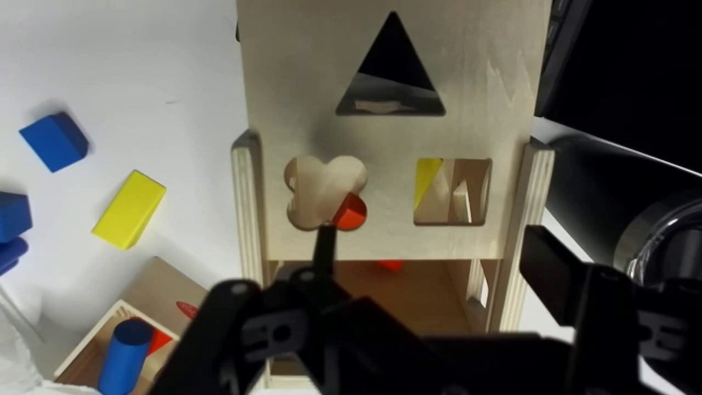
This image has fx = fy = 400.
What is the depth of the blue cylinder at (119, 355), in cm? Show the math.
True span ≈ 3.0 cm
Edges: (107, 351), (144, 363)
Span in pixels = √((144 - 107)² + (363 - 351)²) = 39 px
Depth = focal length × true span / span in pixels = 400 × 3.0 / 39 = 30.8 cm
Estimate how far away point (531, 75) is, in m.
0.173
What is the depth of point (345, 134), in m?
0.182
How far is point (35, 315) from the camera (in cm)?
38.5
